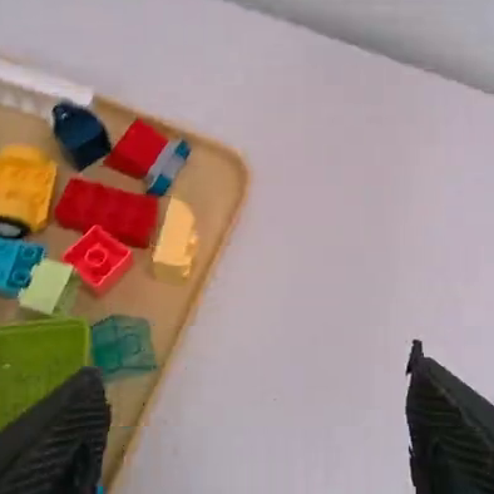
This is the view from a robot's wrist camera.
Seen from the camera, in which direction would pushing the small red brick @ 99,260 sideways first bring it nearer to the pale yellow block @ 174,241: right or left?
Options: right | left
right
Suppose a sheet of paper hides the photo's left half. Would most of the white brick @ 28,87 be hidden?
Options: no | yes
yes
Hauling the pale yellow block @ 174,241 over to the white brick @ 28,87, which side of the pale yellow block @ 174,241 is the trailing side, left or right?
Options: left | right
right
